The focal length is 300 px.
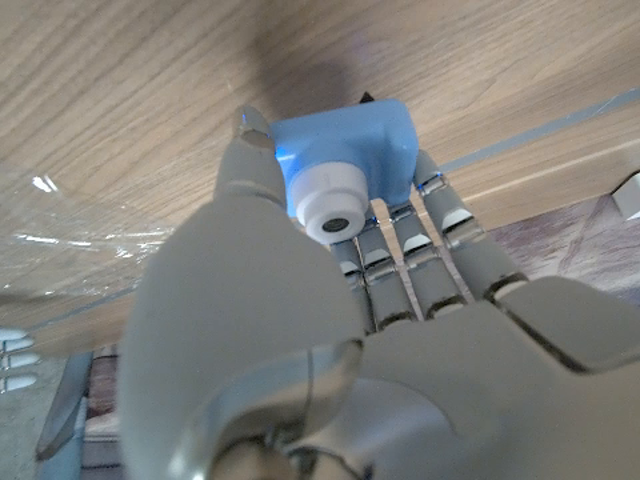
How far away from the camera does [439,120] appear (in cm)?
22.9

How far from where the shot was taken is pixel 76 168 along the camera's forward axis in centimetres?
22.4

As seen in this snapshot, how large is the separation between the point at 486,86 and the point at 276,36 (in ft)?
0.485

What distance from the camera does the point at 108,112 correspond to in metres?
0.185

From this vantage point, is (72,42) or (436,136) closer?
(72,42)

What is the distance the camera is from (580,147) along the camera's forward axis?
11.64 inches

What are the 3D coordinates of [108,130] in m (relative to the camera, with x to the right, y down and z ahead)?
(-0.129, -0.062, 0.197)

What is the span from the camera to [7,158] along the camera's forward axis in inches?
8.13

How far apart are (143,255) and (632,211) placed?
0.663 meters

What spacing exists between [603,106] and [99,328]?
86.4 cm

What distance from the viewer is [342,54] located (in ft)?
0.554

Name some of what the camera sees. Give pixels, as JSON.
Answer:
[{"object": "small blue spool", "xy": [342, 158]}]

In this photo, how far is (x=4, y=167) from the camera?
0.214m

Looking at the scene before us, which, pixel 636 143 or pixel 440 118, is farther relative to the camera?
pixel 636 143

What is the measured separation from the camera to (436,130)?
9.43 inches

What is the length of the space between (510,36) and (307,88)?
12.5 centimetres

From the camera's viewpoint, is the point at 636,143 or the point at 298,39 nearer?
the point at 298,39

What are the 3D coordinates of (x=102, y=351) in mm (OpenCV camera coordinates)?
(-606, 289, 884)
